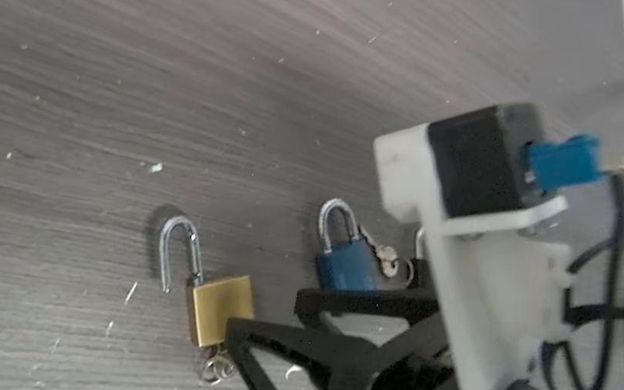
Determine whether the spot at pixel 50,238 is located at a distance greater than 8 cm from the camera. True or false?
true
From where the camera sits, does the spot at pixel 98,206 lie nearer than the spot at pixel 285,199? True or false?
true
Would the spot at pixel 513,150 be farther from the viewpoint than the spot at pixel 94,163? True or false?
false
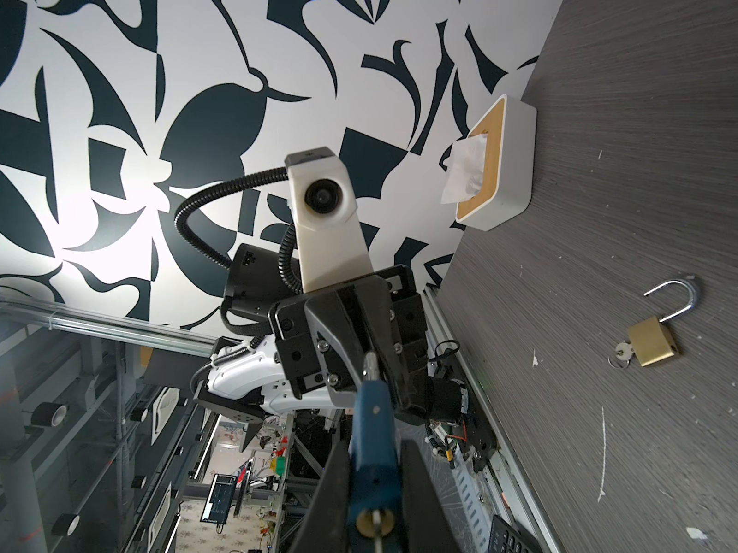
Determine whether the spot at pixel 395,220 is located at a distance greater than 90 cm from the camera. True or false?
false
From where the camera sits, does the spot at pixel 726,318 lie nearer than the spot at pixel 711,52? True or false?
true
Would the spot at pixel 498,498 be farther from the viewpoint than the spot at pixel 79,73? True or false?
false
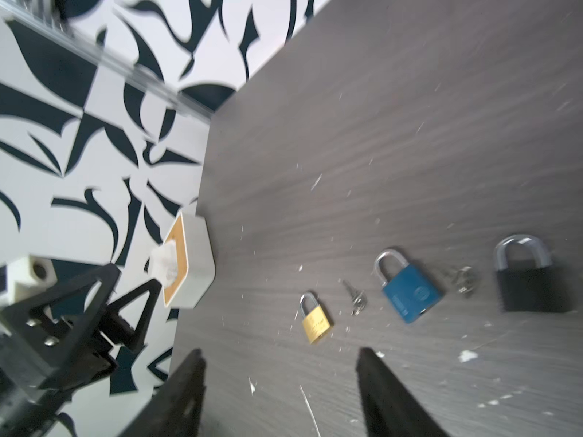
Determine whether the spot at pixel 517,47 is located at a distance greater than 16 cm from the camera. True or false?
true
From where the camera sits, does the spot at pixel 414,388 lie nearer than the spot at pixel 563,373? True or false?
true
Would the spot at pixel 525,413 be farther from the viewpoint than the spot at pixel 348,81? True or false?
false
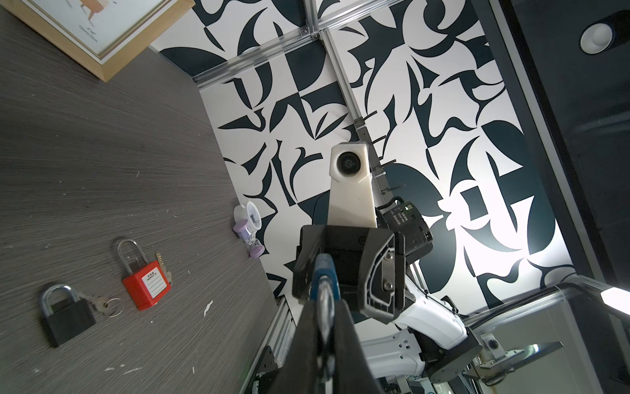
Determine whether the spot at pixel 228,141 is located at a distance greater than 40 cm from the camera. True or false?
true
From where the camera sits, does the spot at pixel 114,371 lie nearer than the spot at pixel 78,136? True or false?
true
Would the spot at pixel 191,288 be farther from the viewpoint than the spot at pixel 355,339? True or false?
true
